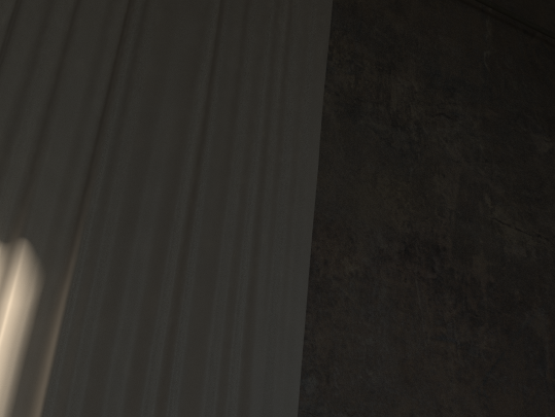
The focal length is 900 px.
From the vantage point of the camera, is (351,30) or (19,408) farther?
(351,30)

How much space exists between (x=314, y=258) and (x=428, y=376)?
120cm

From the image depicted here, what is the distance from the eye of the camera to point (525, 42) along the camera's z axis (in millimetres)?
9349

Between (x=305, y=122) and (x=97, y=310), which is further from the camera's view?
(x=305, y=122)

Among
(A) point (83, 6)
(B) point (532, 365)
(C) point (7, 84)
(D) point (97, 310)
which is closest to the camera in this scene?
(D) point (97, 310)

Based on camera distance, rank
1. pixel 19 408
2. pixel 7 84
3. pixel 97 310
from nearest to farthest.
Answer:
pixel 19 408 < pixel 97 310 < pixel 7 84

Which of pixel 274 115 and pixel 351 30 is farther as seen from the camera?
pixel 351 30

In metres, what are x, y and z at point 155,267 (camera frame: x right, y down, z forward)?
(-0.78, 0.38, 5.79)

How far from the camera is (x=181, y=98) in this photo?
6.65m

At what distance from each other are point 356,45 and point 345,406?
3418 millimetres

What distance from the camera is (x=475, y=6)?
9.26 meters

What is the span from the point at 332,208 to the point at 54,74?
88.2 inches

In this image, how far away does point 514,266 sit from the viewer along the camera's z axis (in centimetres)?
759

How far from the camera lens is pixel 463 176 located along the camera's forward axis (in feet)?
25.8

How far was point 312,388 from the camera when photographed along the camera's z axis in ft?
19.8

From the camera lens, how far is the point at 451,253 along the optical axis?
7.32m

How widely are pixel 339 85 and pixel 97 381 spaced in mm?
3610

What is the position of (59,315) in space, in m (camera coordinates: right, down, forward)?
(-1.28, 0.63, 5.26)

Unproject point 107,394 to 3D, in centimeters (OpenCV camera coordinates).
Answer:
(-99, 108, 515)

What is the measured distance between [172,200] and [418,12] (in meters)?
3.76

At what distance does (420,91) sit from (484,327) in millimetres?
2282

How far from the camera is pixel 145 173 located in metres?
6.13

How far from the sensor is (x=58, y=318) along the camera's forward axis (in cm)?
525
